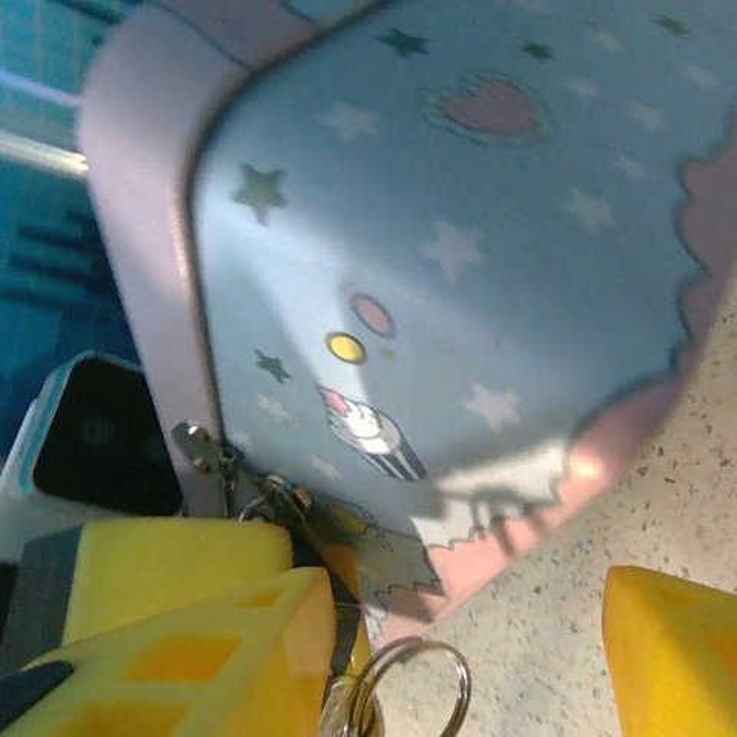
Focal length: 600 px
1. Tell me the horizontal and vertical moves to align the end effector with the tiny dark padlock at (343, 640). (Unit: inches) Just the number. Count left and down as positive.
(0.8, 0.6)
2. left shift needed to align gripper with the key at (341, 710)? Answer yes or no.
Yes.
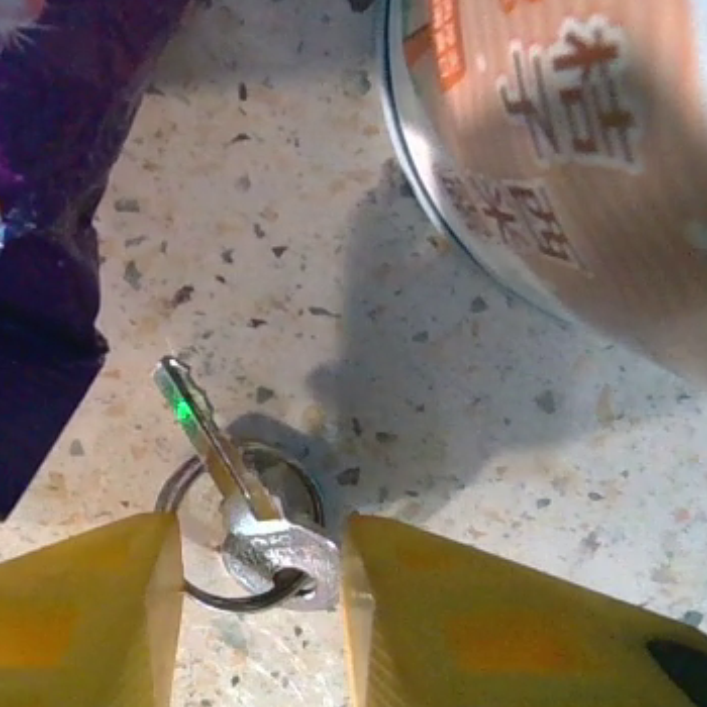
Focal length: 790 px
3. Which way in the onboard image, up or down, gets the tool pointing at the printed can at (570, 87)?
up
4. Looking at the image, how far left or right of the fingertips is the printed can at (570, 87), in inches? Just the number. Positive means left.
-0.7
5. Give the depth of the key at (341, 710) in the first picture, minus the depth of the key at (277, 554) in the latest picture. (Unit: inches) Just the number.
0.8
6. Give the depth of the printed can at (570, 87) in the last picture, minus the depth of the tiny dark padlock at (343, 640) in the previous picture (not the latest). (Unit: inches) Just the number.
-2.3
